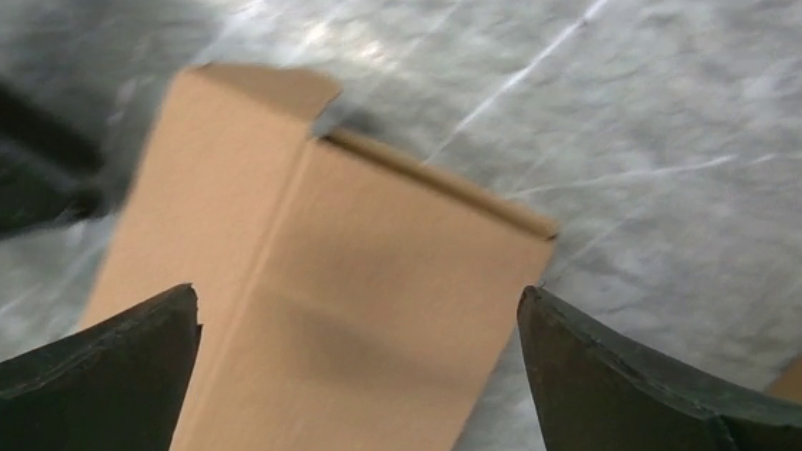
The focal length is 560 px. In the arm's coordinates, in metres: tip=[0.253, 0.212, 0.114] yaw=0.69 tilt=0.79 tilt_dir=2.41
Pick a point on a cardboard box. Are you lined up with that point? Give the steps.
Cardboard box: at (358, 276)
Where the gripper would land if lowered vertically: (381, 273)
Offset right in the image: about -0.008 m
Offset up in the image: about -0.001 m
Image right, in the arm's axes = (cos(yaw), sin(yaw)) = (cos(0.69), sin(0.69)) = (0.771, 0.637)
Image up, in the arm's axes = (-sin(yaw), cos(yaw)) = (-0.637, 0.771)
Move = offset right * image right + offset up * image up = -0.008 * (0.771, 0.637) + (-0.001) * (-0.637, 0.771) = (-0.006, -0.006) m
Target = tip + move = (0.253, 0.212) + (-0.006, -0.006) = (0.247, 0.206) m
Distance to move = sqrt((-0.006)^2 + (-0.006)^2) = 0.008 m
Lined up (within 0.02 m)? 0.008 < 0.02, so yes
